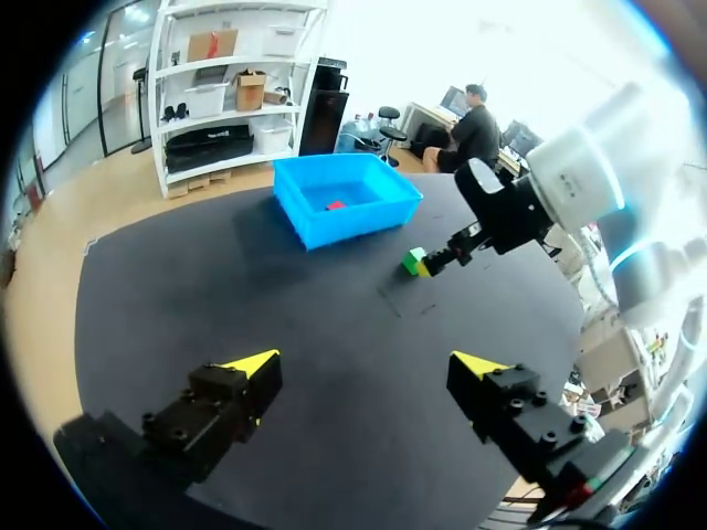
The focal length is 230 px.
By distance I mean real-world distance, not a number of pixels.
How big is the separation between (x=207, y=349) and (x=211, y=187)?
1.653m

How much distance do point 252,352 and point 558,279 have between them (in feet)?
2.715

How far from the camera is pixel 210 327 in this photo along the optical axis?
0.227 meters

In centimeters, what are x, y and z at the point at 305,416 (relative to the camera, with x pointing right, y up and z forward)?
(-6.1, -15.3, 20.2)

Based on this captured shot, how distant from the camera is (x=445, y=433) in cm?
22.0

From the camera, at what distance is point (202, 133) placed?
3.996 ft

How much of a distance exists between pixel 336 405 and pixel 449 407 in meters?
0.143

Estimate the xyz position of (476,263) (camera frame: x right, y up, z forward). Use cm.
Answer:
(23.5, 1.4, 44.7)

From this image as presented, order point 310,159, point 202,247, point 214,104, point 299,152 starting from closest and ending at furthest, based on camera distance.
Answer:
point 202,247
point 310,159
point 214,104
point 299,152

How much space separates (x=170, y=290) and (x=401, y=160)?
8.949 ft

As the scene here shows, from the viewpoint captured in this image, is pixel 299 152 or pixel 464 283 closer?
pixel 464 283

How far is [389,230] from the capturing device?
1.389 feet

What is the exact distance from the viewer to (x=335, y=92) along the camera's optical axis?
1.490m

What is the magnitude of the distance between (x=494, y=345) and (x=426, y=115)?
2.980 meters

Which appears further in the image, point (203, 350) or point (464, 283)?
point (464, 283)

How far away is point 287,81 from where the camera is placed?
4.603 feet

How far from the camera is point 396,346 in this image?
283 millimetres

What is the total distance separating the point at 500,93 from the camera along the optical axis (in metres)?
1.968

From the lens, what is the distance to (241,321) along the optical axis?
0.245 meters

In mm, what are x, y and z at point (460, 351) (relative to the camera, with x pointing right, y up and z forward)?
(139, -118, 303)

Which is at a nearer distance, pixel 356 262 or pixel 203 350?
pixel 203 350

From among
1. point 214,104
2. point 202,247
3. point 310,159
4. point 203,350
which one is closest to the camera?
point 203,350

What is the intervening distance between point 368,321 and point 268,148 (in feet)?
5.773
